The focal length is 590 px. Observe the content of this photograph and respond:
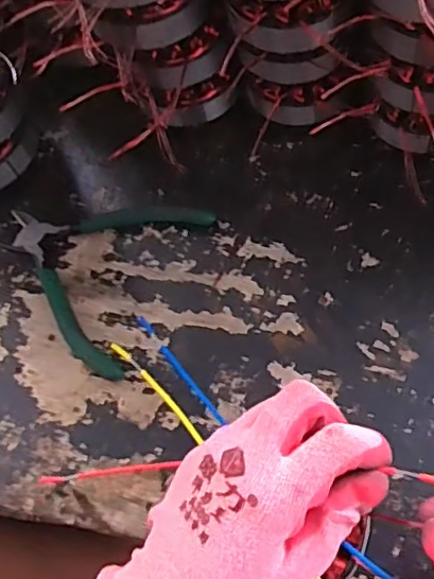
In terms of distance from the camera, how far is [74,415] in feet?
1.284

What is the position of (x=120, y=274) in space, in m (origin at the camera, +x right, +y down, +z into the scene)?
(-0.066, -0.012, 0.430)

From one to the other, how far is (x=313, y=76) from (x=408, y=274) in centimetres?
15.7

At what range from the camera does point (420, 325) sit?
37.6 centimetres

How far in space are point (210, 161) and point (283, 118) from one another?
6.6 centimetres

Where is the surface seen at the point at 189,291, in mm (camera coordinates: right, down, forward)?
(-18, 0, 416)

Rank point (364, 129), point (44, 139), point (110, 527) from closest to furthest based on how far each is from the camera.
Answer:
point (110, 527), point (364, 129), point (44, 139)

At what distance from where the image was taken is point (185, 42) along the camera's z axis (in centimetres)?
41.1

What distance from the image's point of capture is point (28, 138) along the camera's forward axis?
46.1 centimetres

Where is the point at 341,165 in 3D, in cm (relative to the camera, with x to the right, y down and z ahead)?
(9.4, -9.4, 43.7)

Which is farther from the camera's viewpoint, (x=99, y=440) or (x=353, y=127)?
(x=353, y=127)

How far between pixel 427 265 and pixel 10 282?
291 millimetres

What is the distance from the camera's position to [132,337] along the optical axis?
0.407 m

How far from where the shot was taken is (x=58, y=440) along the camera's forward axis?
0.387 meters

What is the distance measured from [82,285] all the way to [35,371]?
0.063m

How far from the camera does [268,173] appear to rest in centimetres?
44.5

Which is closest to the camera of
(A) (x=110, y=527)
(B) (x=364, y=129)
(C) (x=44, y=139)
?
(A) (x=110, y=527)

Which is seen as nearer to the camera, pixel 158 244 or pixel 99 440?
pixel 99 440

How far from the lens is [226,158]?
457 millimetres

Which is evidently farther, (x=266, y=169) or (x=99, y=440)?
(x=266, y=169)

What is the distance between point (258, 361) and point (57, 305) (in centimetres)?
14.2

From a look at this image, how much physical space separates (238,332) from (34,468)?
144mm

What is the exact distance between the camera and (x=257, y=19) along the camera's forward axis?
366mm
